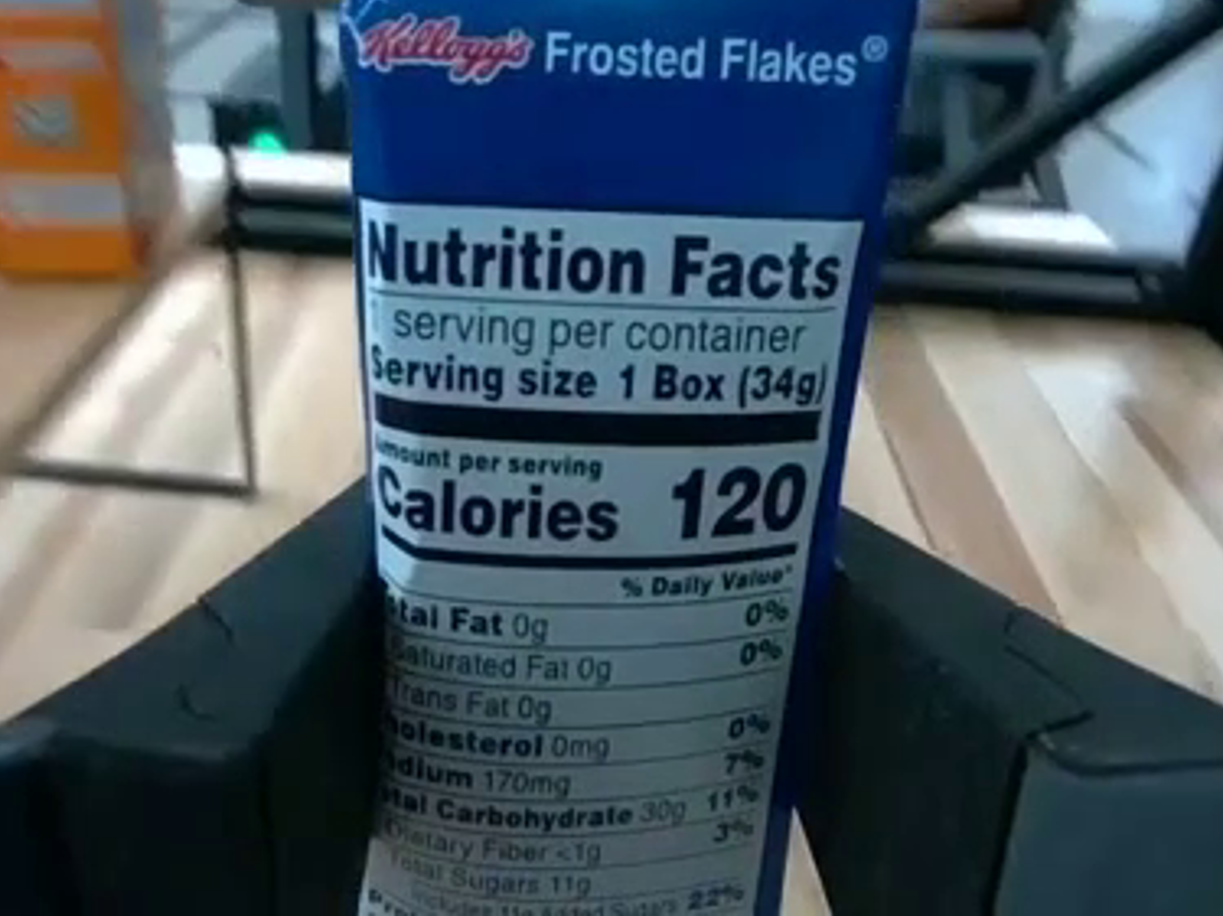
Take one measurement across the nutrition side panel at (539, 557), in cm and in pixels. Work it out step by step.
Actual size ~ 3.2 cm
Edge pixels: (379, 557), (807, 557)
Size in the image = 807 - 379 = 428 px
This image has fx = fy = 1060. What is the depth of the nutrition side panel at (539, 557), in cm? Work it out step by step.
Depth = focal length * actual size / size in the image = 1060 * 3.2 / 428 = 7.9 cm
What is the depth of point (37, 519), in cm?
44.7
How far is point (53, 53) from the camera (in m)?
0.28
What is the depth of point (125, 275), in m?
0.32
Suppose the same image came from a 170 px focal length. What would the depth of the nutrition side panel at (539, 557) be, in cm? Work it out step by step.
Depth = focal length * actual size / size in the image = 170 * 3.2 / 428 = 1.3 cm
